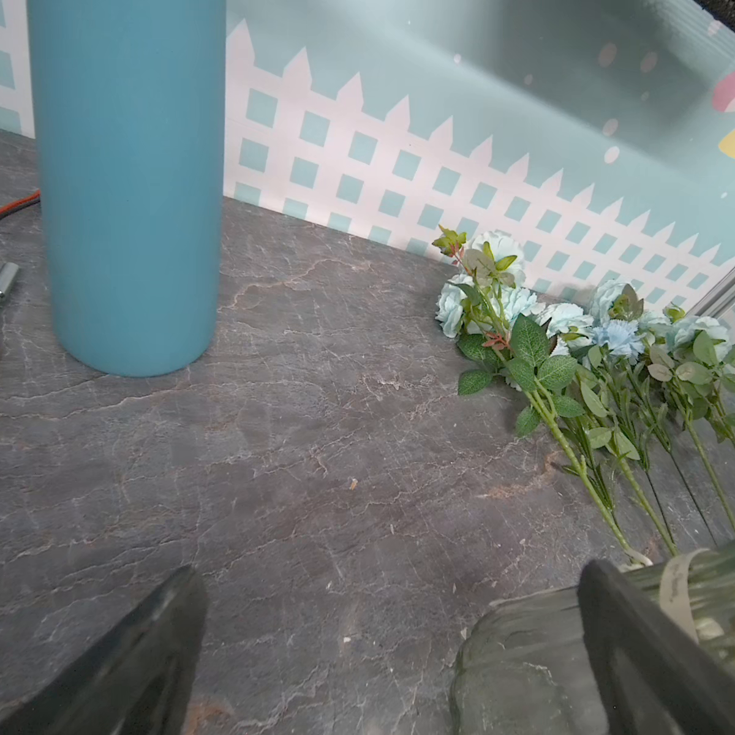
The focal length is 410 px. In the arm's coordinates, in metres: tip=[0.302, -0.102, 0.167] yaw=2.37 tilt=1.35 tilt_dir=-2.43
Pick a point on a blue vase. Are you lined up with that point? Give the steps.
Blue vase: at (125, 62)
Going straight down, the gripper lands at: (264, 727)
Gap right in the image ≈ -0.128 m
Gap up in the image ≈ 0.159 m
Image right, in the arm's axes = (cos(yaw), sin(yaw)) = (cos(2.37), sin(2.37)) = (-0.717, 0.697)
Image up, in the arm's axes = (-sin(yaw), cos(yaw)) = (-0.697, -0.717)
Move = gap right × image right + gap up × image up = -0.128 × (-0.717, 0.697) + 0.159 × (-0.697, -0.717) = (-0.019, -0.203) m
New position = tip + move = (0.302, -0.102) + (-0.019, -0.203) = (0.283, -0.305) m
Distance to move = √((-0.019)² + (-0.203)²) = 0.204 m
Lined up (within 0.02 m)? 0.204 ≥ 0.02, so no
